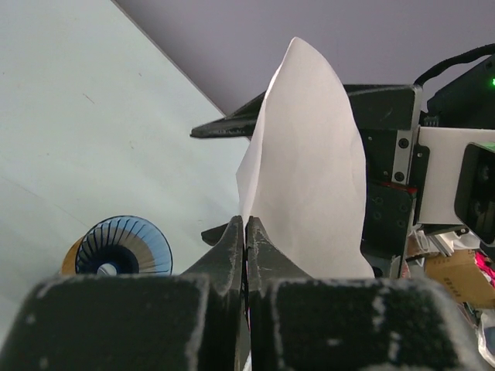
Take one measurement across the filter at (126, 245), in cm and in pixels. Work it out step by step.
Physical size ≈ 8.8 cm
Edge pixels: (80, 245), (168, 245)
Size in the image = 168 − 80 = 88 px
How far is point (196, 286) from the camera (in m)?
0.036
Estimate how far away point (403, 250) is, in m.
0.188
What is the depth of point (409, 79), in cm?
62.4
